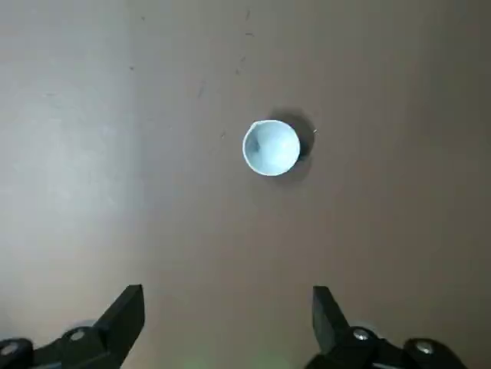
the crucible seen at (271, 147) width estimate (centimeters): 6.7
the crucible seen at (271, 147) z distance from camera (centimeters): 36.0
